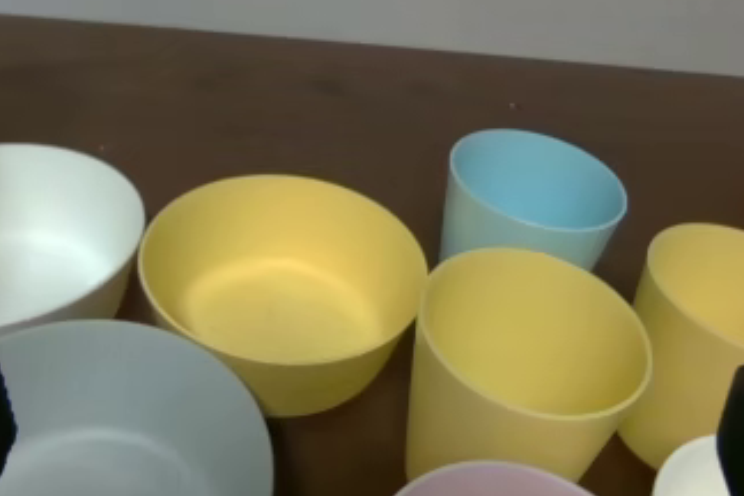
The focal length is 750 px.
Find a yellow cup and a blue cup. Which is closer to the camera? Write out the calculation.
Yellow cup: at (531, 366), depth ~ 28.3 cm
Blue cup: at (536, 196), depth ~ 35.2 cm
Depths: 28.3 < 35.2
Closer to the camera: yellow cup
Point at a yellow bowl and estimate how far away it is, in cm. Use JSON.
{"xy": [281, 265], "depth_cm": 36.6}
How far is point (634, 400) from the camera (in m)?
0.21
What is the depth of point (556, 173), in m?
0.35
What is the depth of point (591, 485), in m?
0.28
